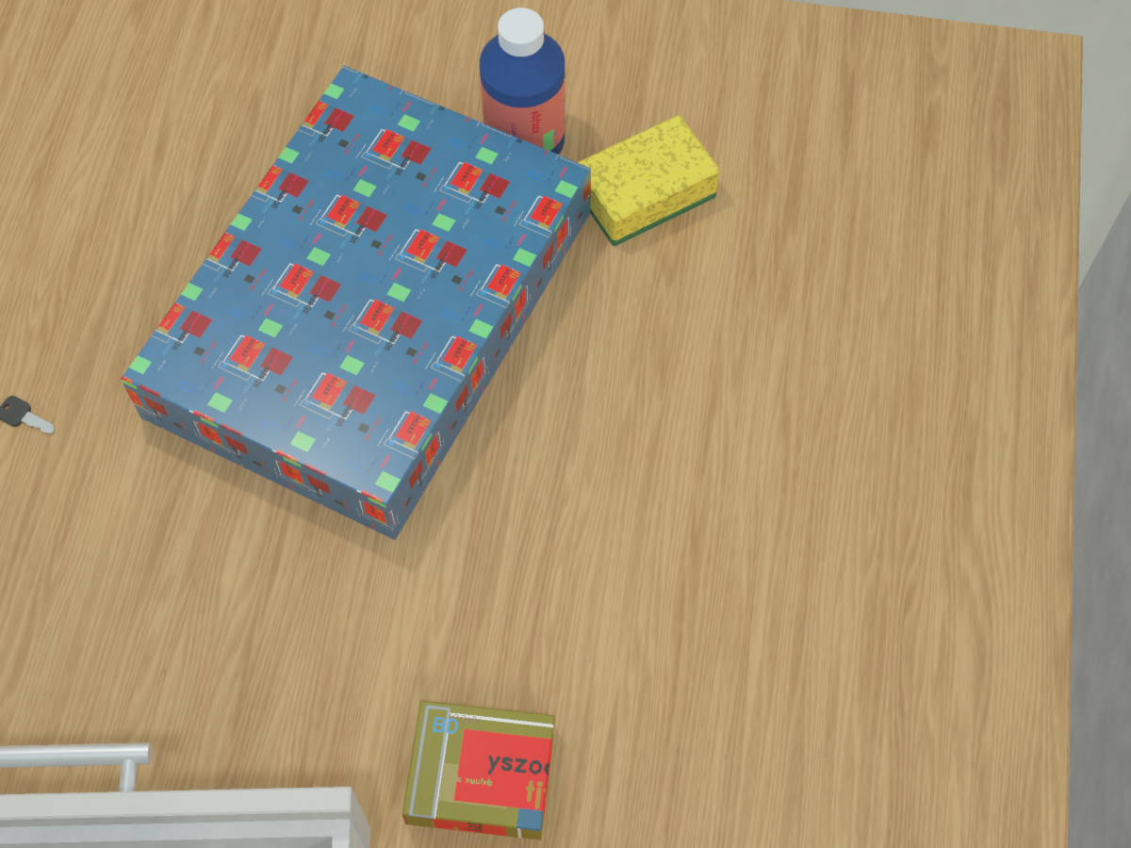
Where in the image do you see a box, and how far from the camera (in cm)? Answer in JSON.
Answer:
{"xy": [480, 770], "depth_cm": 95.9}

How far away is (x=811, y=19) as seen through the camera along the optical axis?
1241mm

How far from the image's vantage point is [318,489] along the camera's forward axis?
40.90 inches

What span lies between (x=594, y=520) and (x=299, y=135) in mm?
334

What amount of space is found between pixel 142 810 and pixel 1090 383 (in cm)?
97.3

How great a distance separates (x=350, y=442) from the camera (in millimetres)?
1020

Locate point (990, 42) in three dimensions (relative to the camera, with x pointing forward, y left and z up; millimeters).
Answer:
(1231, -318, 285)

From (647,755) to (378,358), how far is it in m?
0.30

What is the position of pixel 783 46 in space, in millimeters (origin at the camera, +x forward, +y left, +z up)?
(1230, -163, 282)

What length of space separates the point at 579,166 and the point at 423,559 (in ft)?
0.94

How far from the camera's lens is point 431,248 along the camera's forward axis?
1.08 m

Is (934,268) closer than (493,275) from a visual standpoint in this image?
No

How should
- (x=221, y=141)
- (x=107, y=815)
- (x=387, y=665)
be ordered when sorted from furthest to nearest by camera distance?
(x=221, y=141)
(x=387, y=665)
(x=107, y=815)

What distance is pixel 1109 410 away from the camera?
1379mm

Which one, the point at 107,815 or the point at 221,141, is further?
the point at 221,141

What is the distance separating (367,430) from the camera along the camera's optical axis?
102.4 cm

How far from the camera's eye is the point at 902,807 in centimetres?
97.5

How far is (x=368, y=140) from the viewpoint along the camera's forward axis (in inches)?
44.17
